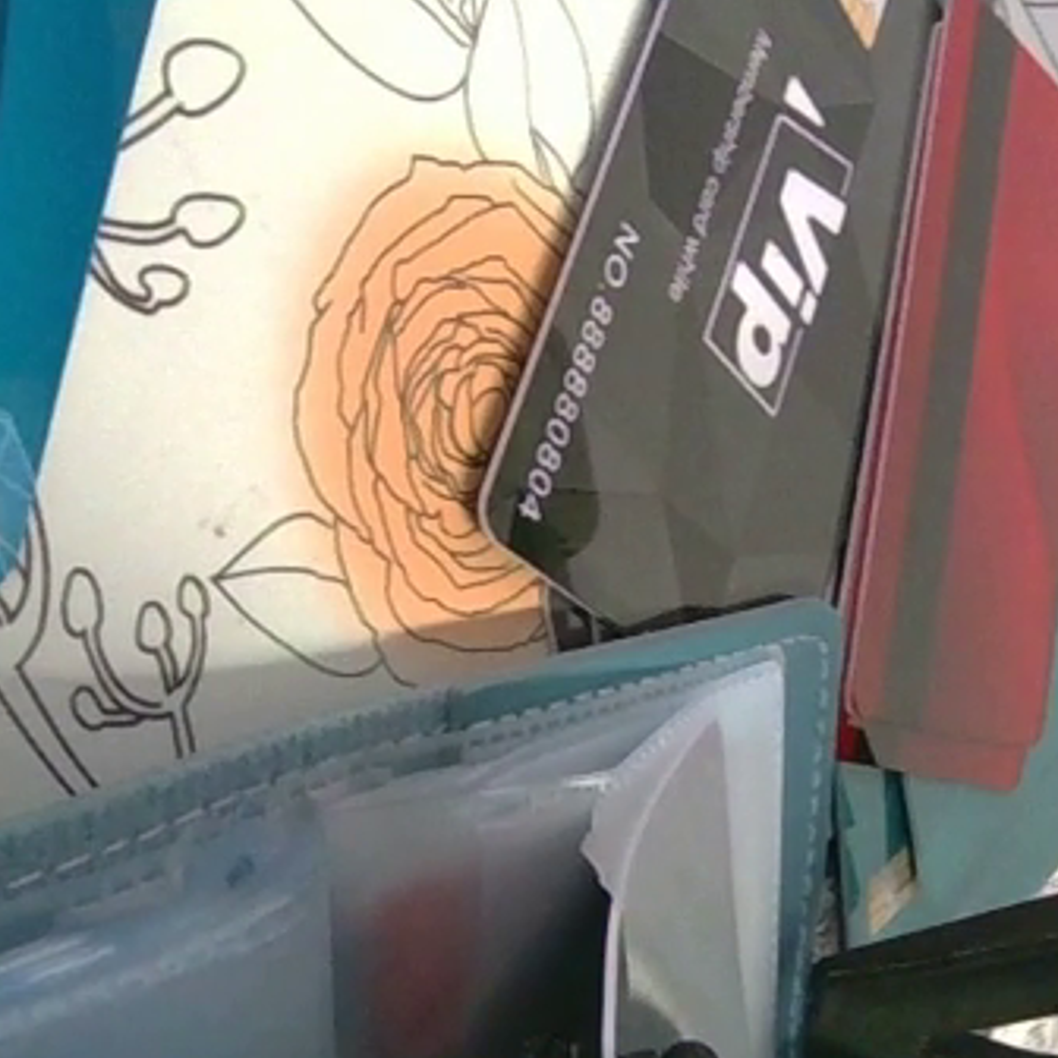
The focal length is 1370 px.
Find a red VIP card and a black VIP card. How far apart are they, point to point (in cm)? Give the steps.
Red VIP card: at (993, 351), depth ≈ 17.1 cm
Black VIP card: at (684, 429), depth ≈ 12.3 cm
Gap in the image plane ≈ 4.5 cm
Depth gap = 17.1 - 12.3 = 4.8 cm
Distance = √(gap in the image plane² + depth gap²) = √(4.5² + 4.8²) = 6.6 cm
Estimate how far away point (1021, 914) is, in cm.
14.7
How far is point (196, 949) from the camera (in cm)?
8.0
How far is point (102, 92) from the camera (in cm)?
7.7
